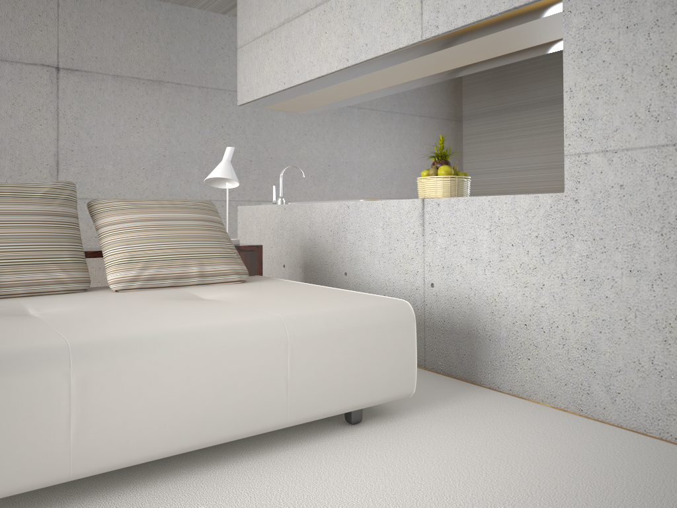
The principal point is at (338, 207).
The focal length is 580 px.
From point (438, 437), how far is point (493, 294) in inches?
36.3

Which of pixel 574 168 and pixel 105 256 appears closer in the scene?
pixel 574 168

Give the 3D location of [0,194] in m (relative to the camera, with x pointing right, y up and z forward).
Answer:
(-1.73, 0.06, 3.00)

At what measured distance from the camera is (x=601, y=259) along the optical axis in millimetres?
2583

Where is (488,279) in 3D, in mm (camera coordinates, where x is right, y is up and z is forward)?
(796, -382, 3091)

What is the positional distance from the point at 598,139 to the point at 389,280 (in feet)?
5.27

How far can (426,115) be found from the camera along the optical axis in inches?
324

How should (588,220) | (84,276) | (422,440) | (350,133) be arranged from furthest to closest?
1. (350,133)
2. (84,276)
3. (588,220)
4. (422,440)

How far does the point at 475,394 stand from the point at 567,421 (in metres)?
0.51

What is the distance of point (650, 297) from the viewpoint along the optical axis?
2406mm

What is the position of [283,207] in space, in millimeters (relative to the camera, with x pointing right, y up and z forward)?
(-451, -1, 4831)

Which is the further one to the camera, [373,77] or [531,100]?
[531,100]

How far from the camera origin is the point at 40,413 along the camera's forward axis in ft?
5.72

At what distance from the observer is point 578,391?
8.75 ft

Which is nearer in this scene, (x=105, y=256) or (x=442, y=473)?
(x=442, y=473)

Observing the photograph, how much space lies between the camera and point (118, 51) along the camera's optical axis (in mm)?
5778

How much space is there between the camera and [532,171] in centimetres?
768

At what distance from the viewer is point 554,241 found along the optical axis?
2.77 meters

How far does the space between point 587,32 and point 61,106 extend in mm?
4674

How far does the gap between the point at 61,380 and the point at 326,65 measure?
3094 millimetres

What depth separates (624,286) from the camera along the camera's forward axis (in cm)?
250

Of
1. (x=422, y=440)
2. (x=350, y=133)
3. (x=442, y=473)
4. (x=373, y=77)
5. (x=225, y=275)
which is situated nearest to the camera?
(x=442, y=473)

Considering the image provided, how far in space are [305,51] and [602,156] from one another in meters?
2.64
